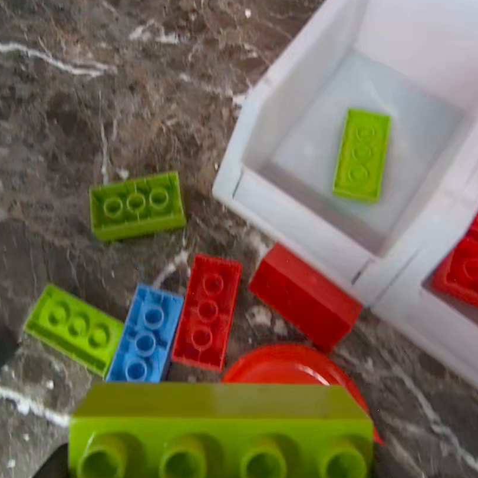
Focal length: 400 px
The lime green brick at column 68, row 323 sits 0.263 meters from the camera.
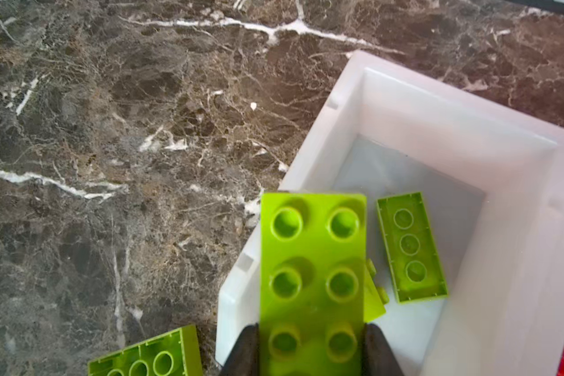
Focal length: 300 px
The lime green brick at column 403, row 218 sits 0.201 meters from the camera.
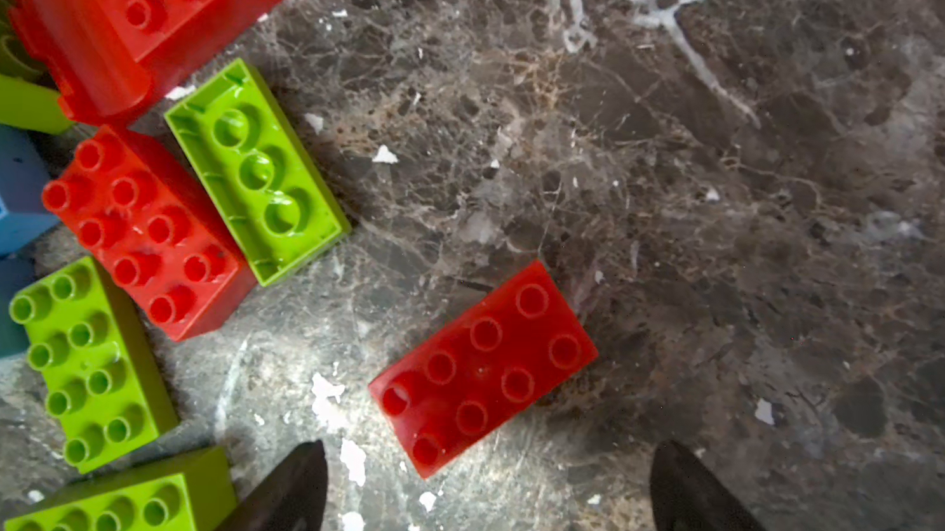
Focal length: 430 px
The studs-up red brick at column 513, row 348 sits 0.123 meters from the camera.
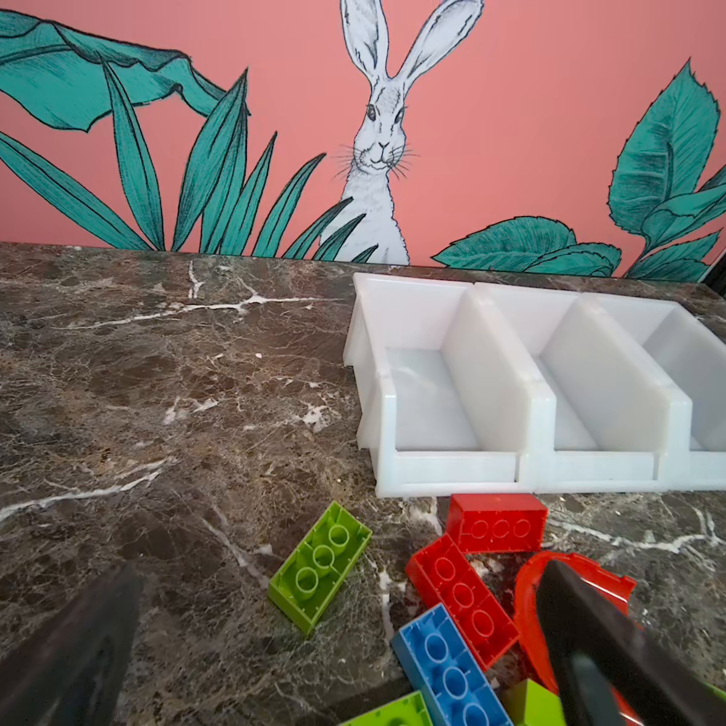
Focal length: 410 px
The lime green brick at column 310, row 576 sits 0.241 meters from the camera.
